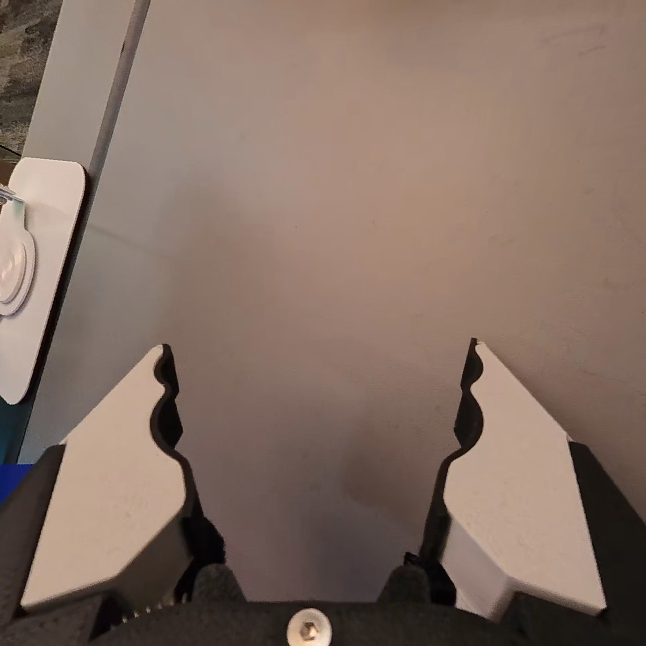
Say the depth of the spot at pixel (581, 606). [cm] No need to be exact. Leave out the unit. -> 5
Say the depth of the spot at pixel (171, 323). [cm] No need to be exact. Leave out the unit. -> 25
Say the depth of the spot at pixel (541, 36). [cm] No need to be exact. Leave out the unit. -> 17
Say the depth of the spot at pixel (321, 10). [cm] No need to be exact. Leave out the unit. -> 23
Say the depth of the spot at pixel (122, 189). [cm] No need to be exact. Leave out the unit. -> 31
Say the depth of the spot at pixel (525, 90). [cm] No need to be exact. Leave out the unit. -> 16
